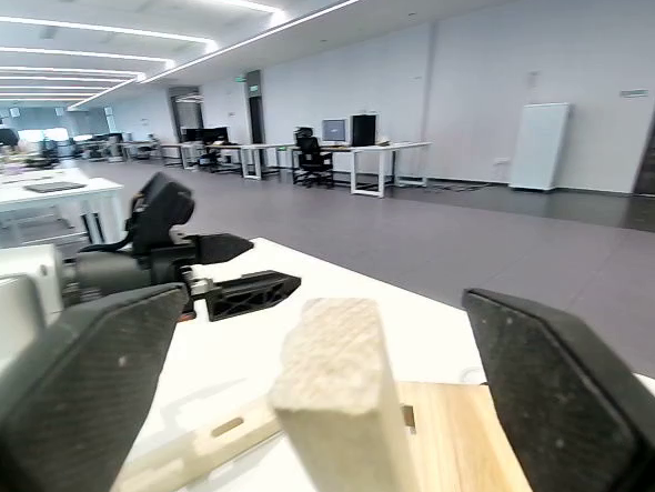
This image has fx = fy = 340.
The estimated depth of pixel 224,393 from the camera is 35.6 cm.
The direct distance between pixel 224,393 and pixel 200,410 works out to 3.1 cm.
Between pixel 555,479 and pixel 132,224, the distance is 26.4 cm.
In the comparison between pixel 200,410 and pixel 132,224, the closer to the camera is pixel 132,224.
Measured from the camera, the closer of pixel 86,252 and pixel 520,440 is pixel 520,440.
